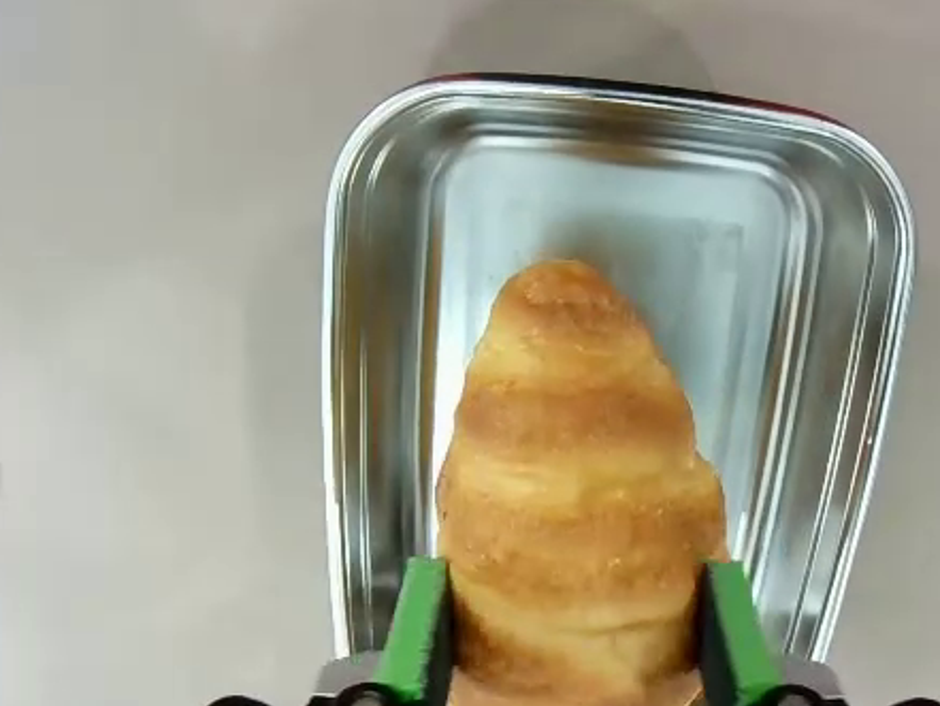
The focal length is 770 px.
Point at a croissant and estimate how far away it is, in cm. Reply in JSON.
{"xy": [576, 519], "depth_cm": 12.1}
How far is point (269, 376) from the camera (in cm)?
22.5
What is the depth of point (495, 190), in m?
0.204
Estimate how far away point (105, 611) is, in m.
0.256
